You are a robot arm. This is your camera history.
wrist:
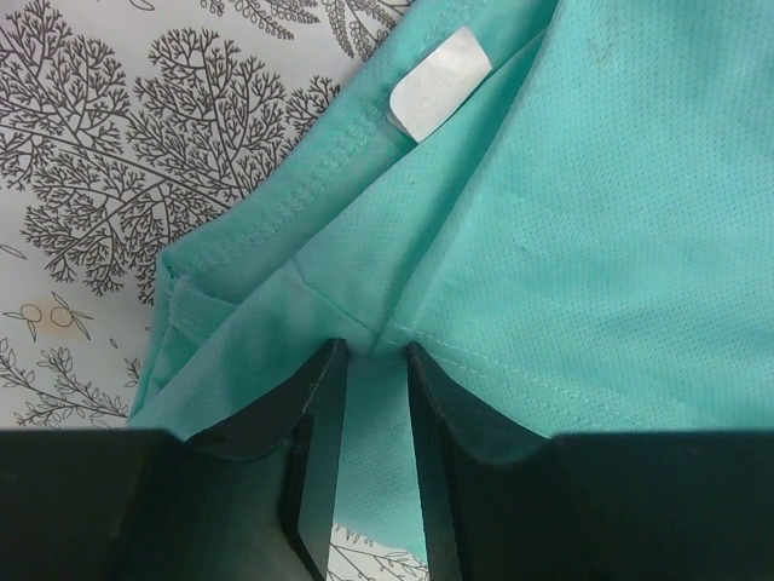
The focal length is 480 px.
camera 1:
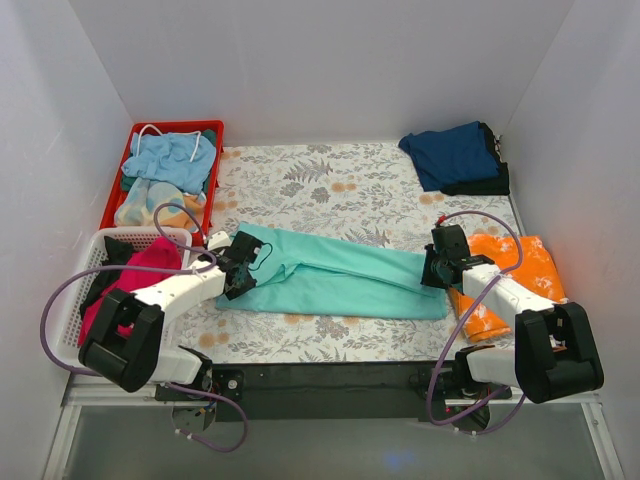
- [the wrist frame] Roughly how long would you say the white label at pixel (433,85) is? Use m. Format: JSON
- {"result_m": 0.029}
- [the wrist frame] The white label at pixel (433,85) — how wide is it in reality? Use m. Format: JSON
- {"result_m": 0.016}
